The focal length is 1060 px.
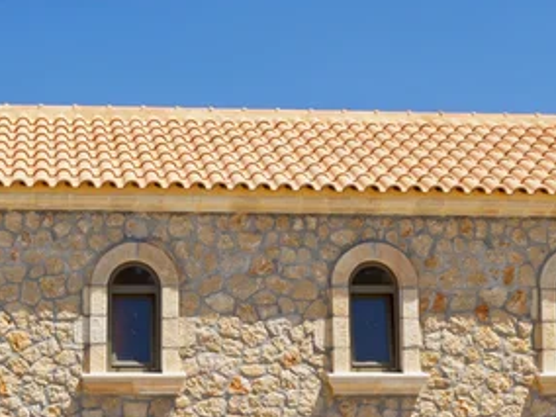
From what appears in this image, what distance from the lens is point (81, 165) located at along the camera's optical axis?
11523 mm

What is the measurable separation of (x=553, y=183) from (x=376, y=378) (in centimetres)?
301

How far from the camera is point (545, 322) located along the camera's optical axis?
475 inches

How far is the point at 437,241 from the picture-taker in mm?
11986

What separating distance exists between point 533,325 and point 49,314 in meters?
5.32

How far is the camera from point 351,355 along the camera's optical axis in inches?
461

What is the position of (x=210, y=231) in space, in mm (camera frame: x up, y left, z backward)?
(-255, 732, -11488)

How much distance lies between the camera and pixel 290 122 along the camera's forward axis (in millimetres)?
13813

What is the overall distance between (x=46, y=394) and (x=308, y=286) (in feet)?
9.98

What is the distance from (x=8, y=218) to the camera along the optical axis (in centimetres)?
1107

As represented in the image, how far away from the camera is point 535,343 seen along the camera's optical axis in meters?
12.1

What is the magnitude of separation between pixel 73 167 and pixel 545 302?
17.7 feet

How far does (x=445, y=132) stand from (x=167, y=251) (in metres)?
4.43

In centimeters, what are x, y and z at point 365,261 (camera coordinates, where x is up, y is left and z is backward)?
(-58, -94, -1173)

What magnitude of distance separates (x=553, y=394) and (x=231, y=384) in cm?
357

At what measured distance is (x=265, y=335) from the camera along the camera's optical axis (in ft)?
37.8

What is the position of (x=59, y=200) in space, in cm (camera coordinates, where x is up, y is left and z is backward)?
(8, 231, -1107)

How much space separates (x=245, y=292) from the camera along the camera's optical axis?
1150 cm

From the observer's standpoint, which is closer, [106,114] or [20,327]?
[20,327]
